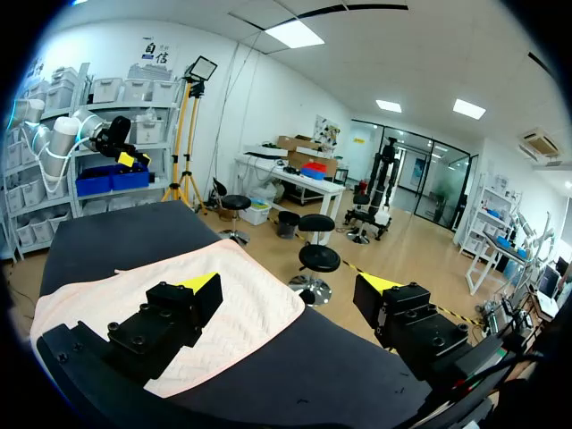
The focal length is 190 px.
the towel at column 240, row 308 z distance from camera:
0.37 metres
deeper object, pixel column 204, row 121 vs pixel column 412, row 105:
Pixel column 412, row 105
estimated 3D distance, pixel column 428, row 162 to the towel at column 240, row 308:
4.17 metres
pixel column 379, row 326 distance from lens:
0.07 metres
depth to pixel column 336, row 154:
3.99 metres
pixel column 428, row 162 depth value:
3.02 metres
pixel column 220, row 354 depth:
0.25 metres
